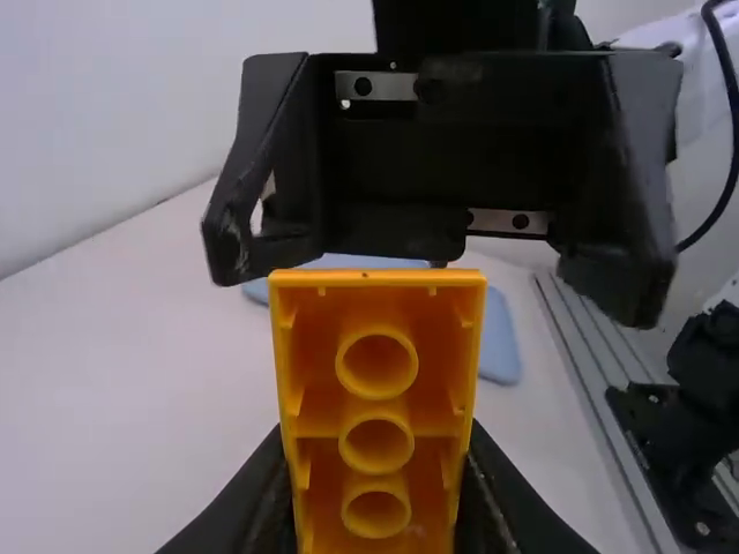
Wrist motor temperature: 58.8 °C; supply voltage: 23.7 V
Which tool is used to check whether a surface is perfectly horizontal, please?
A spirit level
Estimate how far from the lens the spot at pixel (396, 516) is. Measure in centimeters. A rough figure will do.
about 8cm
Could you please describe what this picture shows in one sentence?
A hollow orange plastic block is seen close up in front of a black robotic gripper, with a pale tabletop and a flat blue item behind them.
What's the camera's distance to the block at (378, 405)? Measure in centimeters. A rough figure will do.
about 7cm
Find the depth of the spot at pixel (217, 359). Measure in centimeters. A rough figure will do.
about 46cm
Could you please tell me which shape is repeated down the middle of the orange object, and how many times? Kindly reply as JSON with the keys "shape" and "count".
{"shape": "circle", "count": 3}
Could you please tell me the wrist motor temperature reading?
58.8 °C
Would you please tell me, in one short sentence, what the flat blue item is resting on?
The flat blue item is resting on the pale table.
